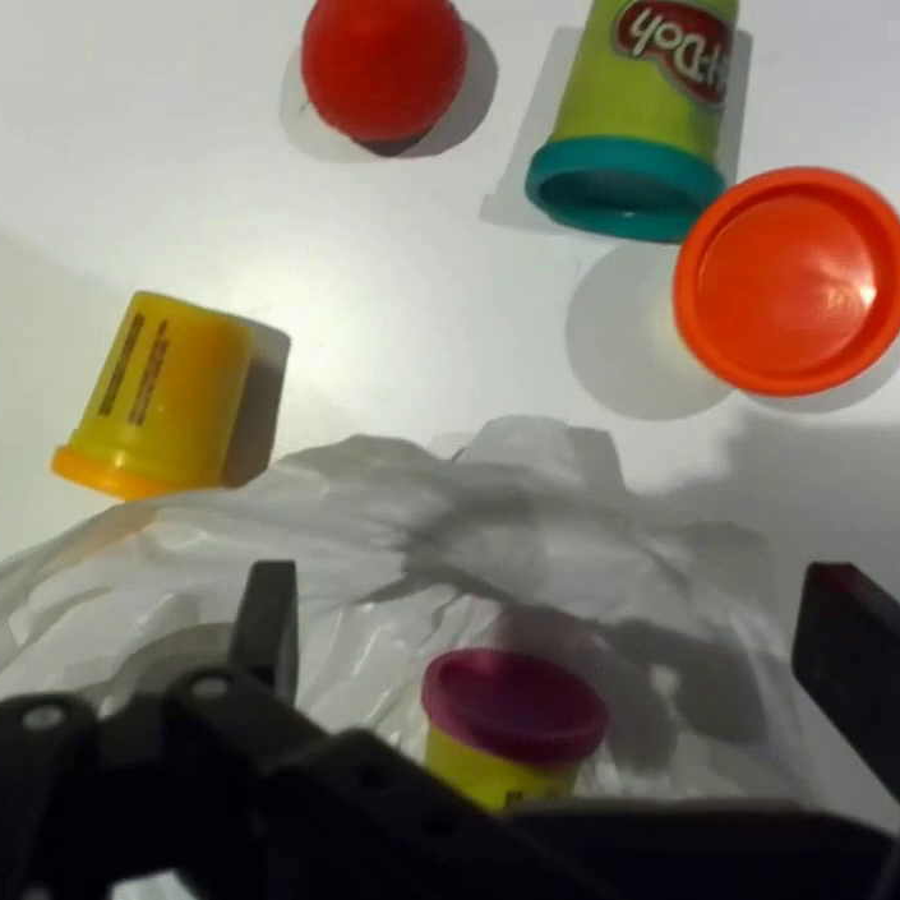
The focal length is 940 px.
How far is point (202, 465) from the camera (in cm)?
26.2
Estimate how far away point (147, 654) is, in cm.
24.7
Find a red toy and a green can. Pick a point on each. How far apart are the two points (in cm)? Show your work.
Red toy: pixel (384, 46), depth ≈ 23.4 cm
Green can: pixel (640, 116), depth ≈ 22.5 cm
Offset in the image plane ≈ 6.5 cm
Depth offset = 23.4 − 22.5 = 0.9 cm
Straight-line distance = √(offset in the image plane² + depth offset²) = √(6.5² + 0.9²) = 6.6 cm
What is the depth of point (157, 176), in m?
0.29
